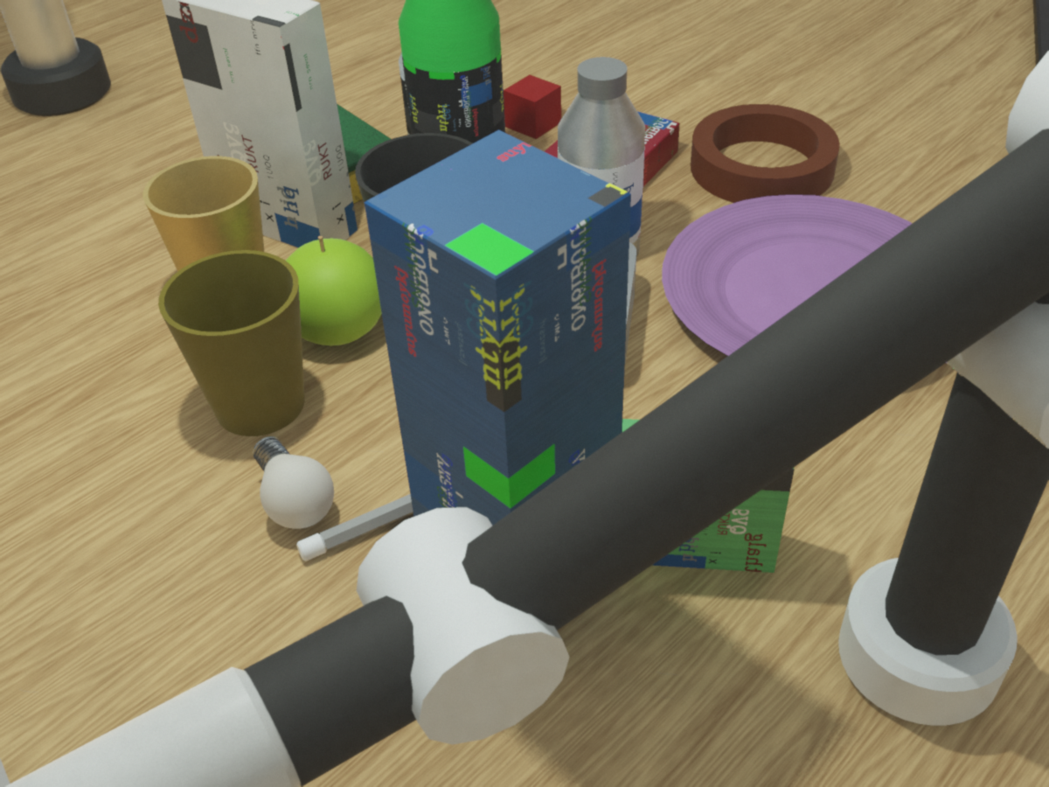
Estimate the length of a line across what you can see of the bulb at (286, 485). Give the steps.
Actual size: about 3.5 cm
Edges: (269, 516), (304, 457)
Apparent size = sqrt((304 - 269)^2 + (516 - 457)^2) = 69 px
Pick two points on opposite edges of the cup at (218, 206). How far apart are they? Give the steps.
Actual size: about 6.2 cm
Edges: (155, 222), (259, 197)
Apparent size = sqrt((259 - 155)^2 + (222 - 197)^2) = 107 px
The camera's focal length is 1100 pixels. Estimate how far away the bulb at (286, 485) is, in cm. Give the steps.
Depth = focal length * actual size / apparent size = 1100 * 3.5 / 69 = 55.8 cm
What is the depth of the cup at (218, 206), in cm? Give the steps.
Depth = focal length * actual size / apparent size = 1100 * 6.2 / 107 = 63.7 cm
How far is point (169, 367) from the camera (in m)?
0.67
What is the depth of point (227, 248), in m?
0.66
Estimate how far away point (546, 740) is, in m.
0.48
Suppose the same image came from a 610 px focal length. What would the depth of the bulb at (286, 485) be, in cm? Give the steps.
Depth = focal length * actual size / apparent size = 610 * 3.5 / 69 = 30.9 cm
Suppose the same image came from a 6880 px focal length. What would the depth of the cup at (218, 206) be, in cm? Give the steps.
Depth = focal length * actual size / apparent size = 6880 * 6.2 / 107 = 398.7 cm
